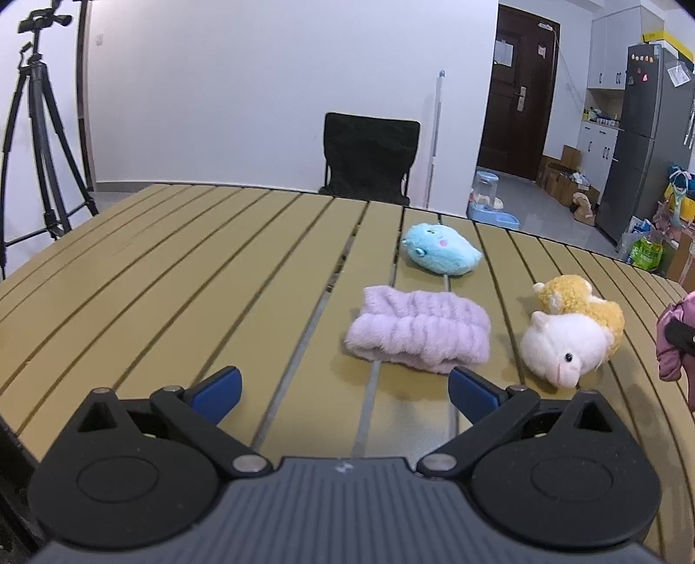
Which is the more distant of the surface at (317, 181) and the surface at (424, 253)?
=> The surface at (317, 181)
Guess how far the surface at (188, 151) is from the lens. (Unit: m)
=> 1.79 m
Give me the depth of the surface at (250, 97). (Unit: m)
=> 1.54 m
